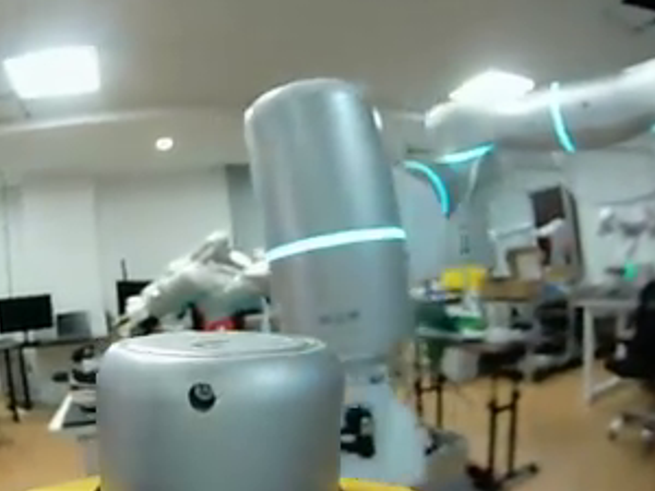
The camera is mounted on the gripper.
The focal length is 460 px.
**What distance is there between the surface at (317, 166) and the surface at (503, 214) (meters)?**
5.443 meters.

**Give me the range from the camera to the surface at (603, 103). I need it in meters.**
0.513 meters.

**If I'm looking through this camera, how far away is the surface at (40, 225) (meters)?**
4.013 meters.

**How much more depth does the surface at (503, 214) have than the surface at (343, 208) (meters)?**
5.000 meters.

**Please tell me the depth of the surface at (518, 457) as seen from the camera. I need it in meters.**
2.220 meters.

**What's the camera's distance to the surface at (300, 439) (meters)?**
0.074 meters.

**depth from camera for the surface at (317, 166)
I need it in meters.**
0.288 meters.

